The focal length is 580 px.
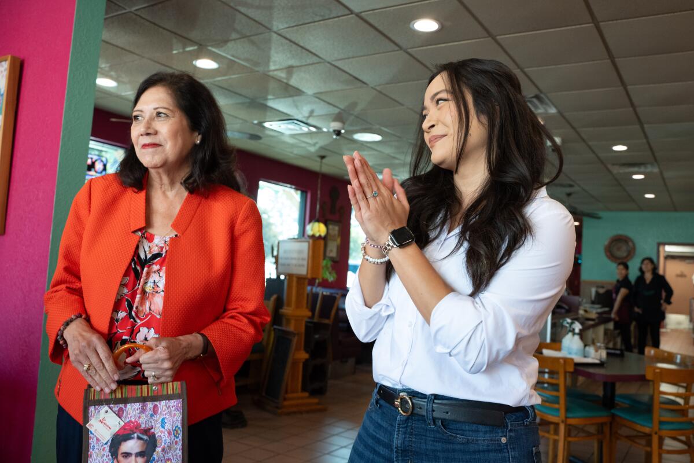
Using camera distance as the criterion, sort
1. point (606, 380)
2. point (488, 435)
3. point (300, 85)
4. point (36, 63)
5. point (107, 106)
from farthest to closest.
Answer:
point (107, 106) → point (300, 85) → point (606, 380) → point (36, 63) → point (488, 435)

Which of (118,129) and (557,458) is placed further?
(118,129)

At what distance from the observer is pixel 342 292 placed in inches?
318

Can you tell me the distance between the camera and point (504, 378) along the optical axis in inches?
44.1

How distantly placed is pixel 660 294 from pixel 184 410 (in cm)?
982

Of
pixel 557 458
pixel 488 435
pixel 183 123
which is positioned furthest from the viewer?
pixel 557 458

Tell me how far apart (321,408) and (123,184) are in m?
4.25

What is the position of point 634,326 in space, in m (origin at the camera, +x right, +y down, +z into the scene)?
(5.93, 1.97, 12.07)

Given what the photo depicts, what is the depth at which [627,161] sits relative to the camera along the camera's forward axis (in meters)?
8.30

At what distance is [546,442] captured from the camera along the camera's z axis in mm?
5027

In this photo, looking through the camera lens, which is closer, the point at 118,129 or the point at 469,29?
the point at 469,29

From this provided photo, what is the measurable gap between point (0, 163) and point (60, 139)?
1.31 ft

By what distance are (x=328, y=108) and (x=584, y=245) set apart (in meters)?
10.8

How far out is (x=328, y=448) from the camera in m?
4.33

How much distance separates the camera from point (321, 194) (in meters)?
11.4

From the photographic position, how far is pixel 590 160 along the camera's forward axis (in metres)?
8.32

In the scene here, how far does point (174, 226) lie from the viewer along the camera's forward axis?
1561 mm

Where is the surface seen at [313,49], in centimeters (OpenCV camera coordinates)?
(-28, -150, 483)

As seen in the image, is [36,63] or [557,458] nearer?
[36,63]

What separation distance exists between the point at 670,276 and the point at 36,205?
24978mm

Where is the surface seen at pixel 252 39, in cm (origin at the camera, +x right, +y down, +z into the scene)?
(-76, -155, 471)

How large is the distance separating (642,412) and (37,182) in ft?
12.8

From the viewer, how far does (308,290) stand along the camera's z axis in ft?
29.0
